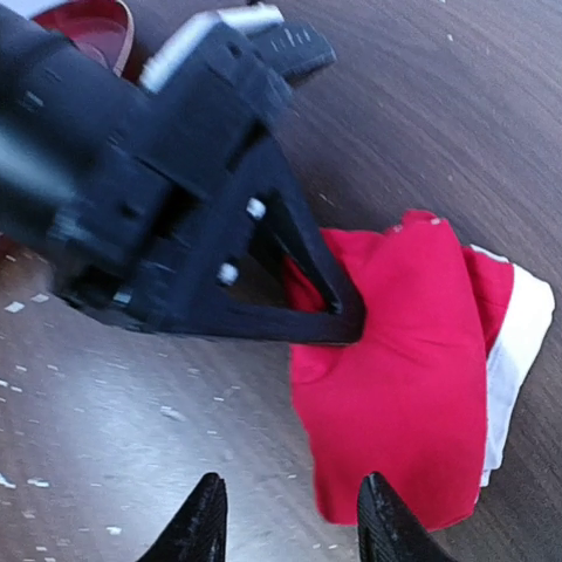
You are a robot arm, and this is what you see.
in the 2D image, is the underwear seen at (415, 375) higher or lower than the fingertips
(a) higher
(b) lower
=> (a) higher
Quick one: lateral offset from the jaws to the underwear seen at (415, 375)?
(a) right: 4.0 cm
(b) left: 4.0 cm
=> (a) right: 4.0 cm
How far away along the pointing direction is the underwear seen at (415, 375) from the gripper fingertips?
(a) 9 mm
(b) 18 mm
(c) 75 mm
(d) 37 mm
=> (d) 37 mm
